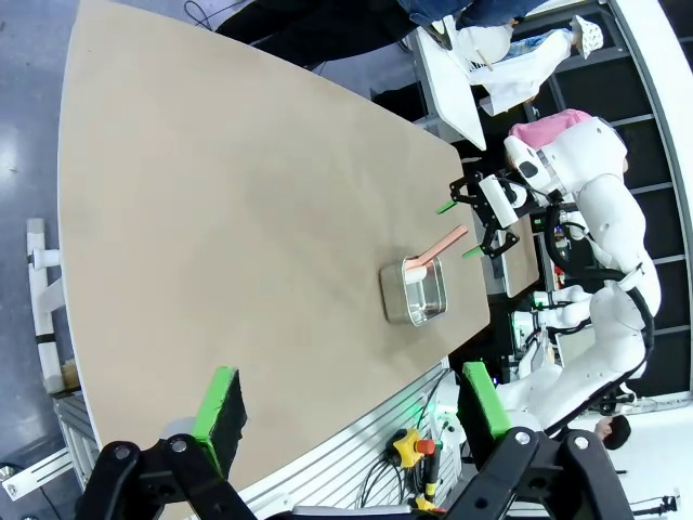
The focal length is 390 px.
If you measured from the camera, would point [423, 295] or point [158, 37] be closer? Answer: point [158, 37]
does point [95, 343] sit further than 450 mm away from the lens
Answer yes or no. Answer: no
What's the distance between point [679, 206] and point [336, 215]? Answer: 4869 mm
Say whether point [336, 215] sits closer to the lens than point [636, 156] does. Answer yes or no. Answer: yes
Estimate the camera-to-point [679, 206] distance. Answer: 3405 mm
